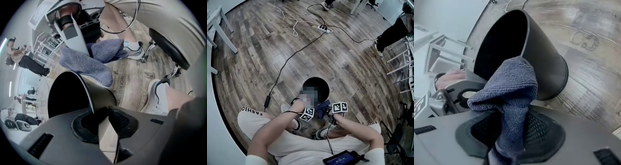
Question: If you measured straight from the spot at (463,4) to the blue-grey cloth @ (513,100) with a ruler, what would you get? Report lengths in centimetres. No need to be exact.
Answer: 375

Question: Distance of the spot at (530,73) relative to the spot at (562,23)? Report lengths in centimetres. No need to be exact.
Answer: 40

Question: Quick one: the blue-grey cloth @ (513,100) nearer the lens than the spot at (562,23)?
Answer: Yes.

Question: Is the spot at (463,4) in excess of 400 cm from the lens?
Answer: No.

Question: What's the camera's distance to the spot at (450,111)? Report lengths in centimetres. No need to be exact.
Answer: 14

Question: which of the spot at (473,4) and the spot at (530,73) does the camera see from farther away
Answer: spot at (473,4)

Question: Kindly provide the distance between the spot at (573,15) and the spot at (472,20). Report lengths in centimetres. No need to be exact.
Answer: 355

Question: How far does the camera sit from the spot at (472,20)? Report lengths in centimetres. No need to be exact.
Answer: 224

